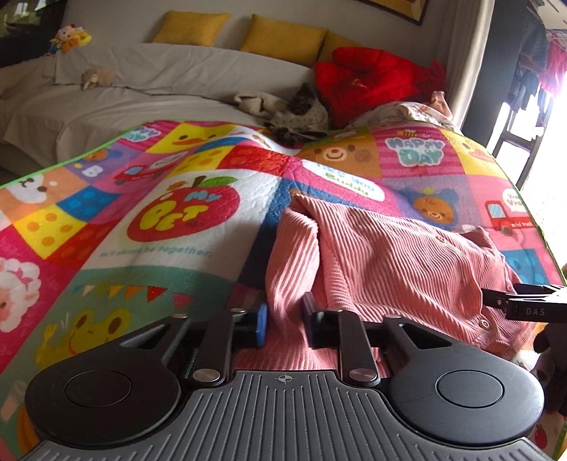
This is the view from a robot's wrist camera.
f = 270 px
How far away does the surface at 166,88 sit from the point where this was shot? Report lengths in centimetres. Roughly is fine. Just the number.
108
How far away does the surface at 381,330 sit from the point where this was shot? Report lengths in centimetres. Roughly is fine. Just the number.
9
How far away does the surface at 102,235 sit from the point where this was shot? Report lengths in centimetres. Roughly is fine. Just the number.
27
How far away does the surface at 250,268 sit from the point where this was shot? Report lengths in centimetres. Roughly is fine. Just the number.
20
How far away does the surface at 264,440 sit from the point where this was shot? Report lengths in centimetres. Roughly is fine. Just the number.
4
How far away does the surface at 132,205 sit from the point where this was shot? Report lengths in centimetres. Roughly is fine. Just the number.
33
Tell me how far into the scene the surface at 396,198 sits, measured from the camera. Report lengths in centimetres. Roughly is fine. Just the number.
44
